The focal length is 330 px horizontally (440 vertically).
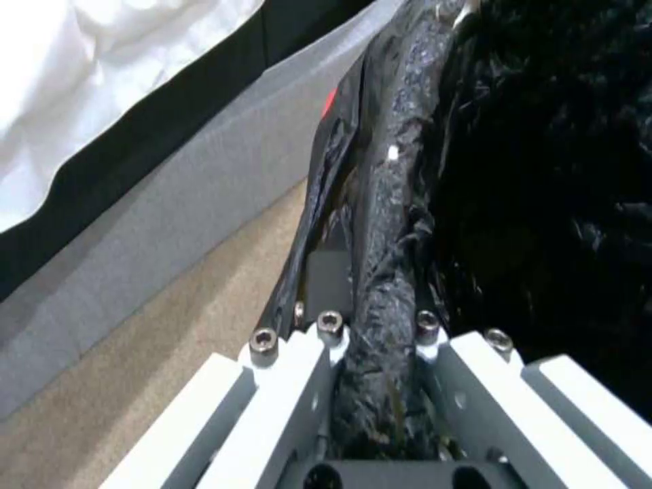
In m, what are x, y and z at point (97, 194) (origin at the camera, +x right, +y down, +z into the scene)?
(-0.242, -0.039, 0.349)

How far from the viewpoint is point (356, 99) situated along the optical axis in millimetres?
156

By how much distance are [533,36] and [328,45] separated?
47.0 cm

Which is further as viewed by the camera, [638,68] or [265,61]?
[265,61]

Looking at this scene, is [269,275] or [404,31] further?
[269,275]

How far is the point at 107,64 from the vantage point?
0.270 meters

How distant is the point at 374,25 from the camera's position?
644mm

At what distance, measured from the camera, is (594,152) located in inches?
7.19

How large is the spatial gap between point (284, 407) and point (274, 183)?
55.9cm

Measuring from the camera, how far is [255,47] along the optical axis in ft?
1.560

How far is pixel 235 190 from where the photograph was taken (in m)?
0.546

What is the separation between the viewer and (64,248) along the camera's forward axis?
1.219 ft

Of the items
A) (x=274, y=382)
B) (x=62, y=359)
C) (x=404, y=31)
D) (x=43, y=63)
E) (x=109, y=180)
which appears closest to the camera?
(x=274, y=382)

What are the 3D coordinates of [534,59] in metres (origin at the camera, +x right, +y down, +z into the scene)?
(0.106, -0.070, 0.166)

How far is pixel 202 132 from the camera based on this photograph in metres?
0.451

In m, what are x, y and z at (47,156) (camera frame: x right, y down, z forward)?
(-0.216, -0.051, 0.254)

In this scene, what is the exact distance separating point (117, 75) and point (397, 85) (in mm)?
267

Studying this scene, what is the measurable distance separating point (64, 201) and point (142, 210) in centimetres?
11.6

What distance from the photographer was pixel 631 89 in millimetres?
163

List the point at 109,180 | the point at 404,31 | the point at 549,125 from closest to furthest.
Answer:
the point at 404,31
the point at 549,125
the point at 109,180

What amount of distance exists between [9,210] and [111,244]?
0.182 m

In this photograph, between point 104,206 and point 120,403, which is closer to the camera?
point 104,206

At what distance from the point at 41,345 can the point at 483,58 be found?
1.724 feet
